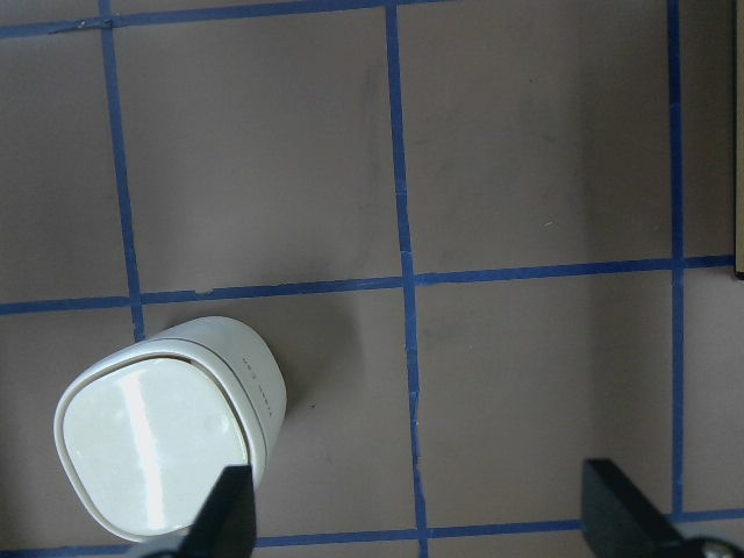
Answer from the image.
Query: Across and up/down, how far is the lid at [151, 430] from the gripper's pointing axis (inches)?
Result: 6.3 left, then 2.3 down
